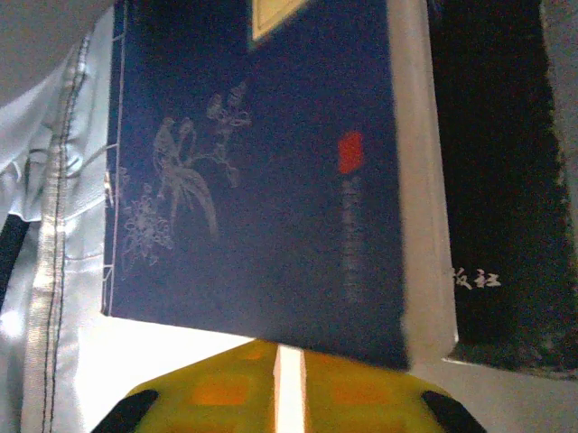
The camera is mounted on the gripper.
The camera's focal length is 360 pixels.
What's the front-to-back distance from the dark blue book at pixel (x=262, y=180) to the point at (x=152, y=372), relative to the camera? The front-to-back separation from the dark blue book at pixel (x=262, y=180) back to the point at (x=152, y=372) is 58 millimeters.
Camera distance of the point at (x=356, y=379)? Looking through the camera, the point at (x=356, y=379) is about 70 millimeters away.
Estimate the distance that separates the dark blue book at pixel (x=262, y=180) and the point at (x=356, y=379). The segment joining the dark blue book at pixel (x=262, y=180) and the point at (x=356, y=379) has a length of 57 millimeters.
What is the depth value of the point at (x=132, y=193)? The z-distance from the camera to the point at (x=132, y=193) is 147 millimeters.
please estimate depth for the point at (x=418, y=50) In this image, the depth of the point at (x=418, y=50) is roughly 75 millimeters.
